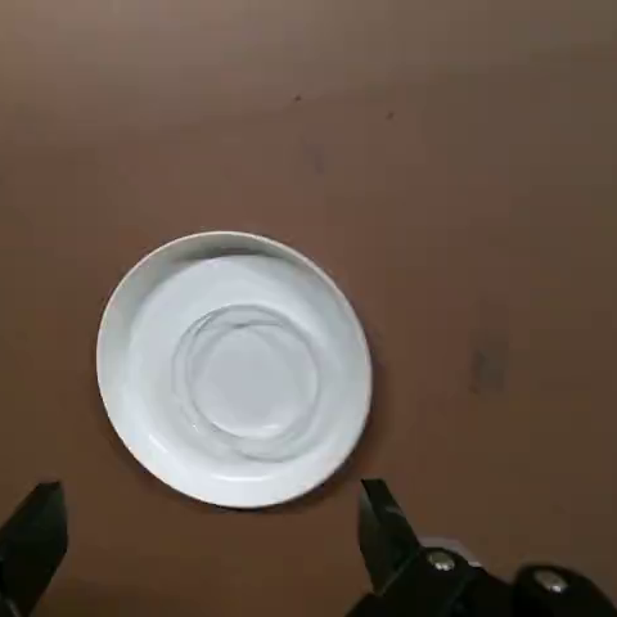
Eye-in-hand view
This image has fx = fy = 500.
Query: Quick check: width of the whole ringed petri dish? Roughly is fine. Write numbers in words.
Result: one hundred three millimetres
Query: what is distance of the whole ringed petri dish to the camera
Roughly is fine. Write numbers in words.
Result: three hundred thirty-eight millimetres
